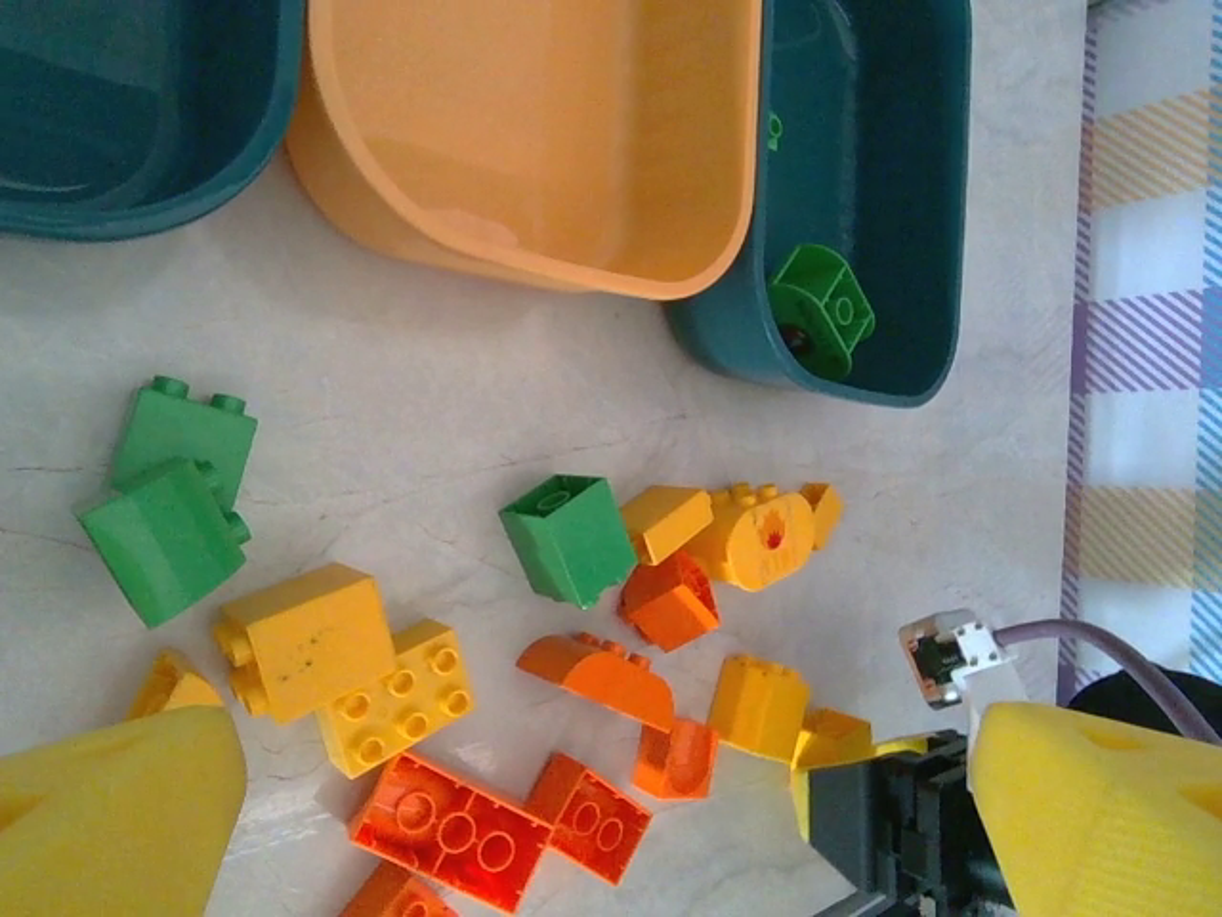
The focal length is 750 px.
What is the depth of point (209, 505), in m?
0.195
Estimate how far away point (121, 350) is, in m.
0.211
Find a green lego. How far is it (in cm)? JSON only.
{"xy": [566, 530], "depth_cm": 27.2}
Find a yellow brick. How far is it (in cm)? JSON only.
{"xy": [663, 516], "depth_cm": 30.6}
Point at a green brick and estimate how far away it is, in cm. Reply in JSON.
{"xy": [167, 543], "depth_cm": 18.1}
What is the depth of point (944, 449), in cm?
51.4
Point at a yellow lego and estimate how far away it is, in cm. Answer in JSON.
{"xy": [302, 640], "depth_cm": 21.5}
